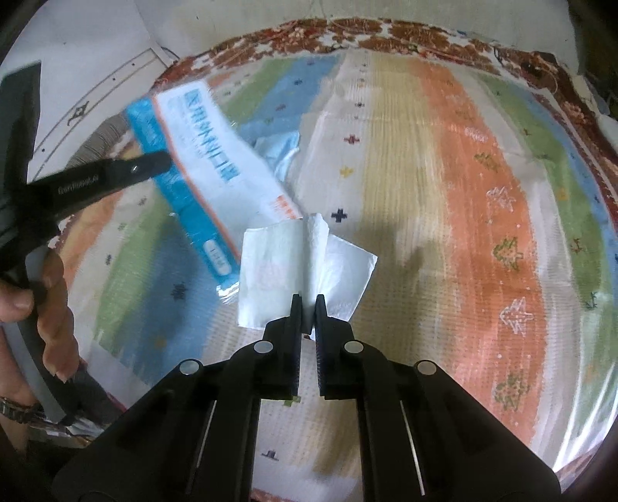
the white tissue seen at (270, 267) depth estimate ... 13.8 centimeters.
measured depth of the spot at (308, 368) ... 16.4 centimeters.
distance from camera to the spot at (371, 323) ... 17.4 centimeters.
camera proximity the spot at (484, 379) vs the spot at (229, 94) ... The spot at (484, 379).
camera range to the spot at (146, 114) ... 13.3 centimeters.
farther one between the spot at (310, 70) and the spot at (471, 152) ... The spot at (310, 70).
